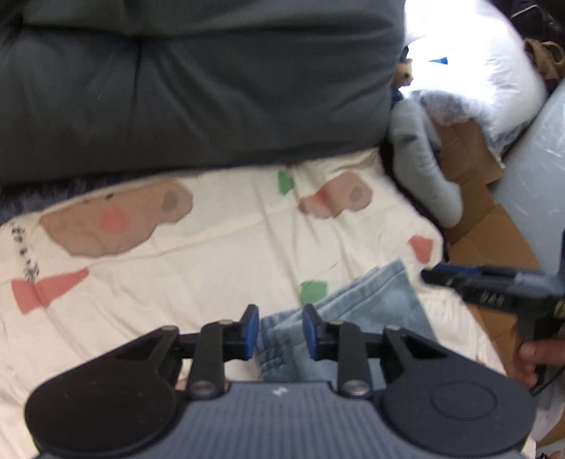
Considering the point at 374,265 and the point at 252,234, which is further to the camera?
the point at 374,265

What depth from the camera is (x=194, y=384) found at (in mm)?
62

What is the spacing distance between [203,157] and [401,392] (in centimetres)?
34.4

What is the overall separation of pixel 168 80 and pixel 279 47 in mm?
143

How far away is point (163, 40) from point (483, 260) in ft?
2.718

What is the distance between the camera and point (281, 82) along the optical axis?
0.297 meters

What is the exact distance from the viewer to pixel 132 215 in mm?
273

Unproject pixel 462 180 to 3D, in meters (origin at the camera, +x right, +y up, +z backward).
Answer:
(0.493, 0.183, -0.571)

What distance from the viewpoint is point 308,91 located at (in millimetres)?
331

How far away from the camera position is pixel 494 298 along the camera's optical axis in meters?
0.171

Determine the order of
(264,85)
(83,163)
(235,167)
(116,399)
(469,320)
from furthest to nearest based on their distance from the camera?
(469,320) → (235,167) → (264,85) → (83,163) → (116,399)

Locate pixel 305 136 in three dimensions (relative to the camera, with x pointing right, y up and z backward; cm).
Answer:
(3.8, 18.0, -39.2)

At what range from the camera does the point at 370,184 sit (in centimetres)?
46.0

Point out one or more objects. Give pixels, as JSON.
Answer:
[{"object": "jeans", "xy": [371, 303]}]

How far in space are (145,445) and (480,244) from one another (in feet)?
2.600

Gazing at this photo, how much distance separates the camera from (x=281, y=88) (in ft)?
0.998

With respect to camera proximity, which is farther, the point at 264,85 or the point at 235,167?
the point at 235,167

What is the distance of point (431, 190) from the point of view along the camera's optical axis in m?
0.464
